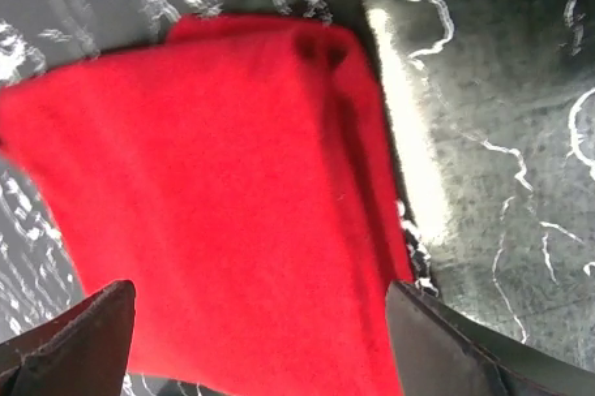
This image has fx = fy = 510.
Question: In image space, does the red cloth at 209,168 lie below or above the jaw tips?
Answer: Above

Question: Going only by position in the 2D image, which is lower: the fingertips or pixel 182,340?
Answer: Pixel 182,340

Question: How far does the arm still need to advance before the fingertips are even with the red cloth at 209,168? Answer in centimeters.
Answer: Roughly 9.6 centimeters

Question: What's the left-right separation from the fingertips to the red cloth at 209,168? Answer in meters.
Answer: Left 0.024 meters

